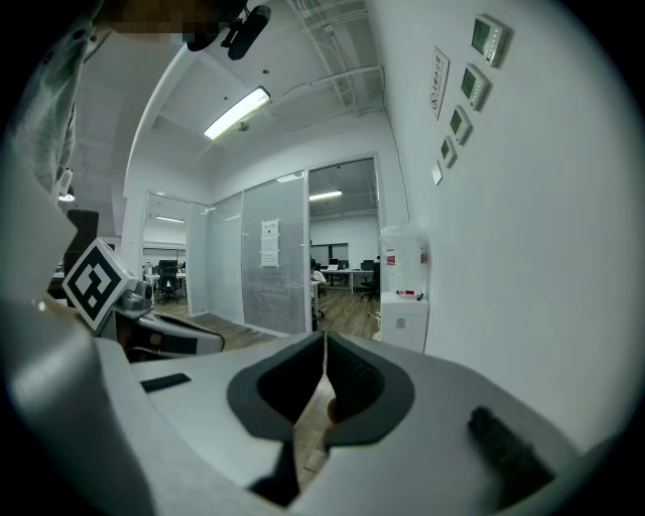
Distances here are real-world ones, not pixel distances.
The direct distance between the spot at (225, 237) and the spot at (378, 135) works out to 2.99 metres.
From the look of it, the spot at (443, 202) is 0.52 metres from the camera.
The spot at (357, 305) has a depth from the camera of 3.59 metres.
